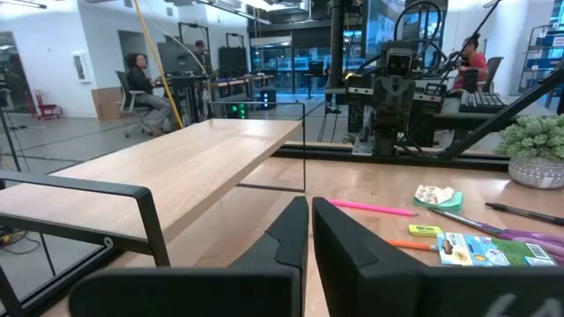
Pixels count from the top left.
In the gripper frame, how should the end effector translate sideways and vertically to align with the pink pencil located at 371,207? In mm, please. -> It's 142 millimeters right and 193 millimeters down in the gripper's frame.
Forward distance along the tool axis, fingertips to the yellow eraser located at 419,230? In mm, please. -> 270 millimeters ahead.
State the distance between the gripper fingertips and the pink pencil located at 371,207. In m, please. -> Roughly 0.423 meters.
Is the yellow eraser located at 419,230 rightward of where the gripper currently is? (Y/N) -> Y
